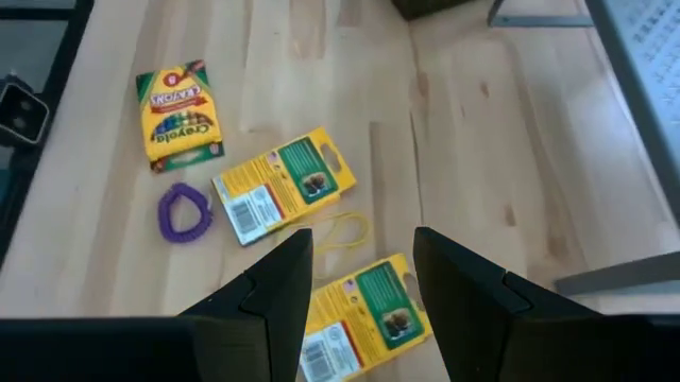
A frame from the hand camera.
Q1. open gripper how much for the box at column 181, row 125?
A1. 2.8 inches.

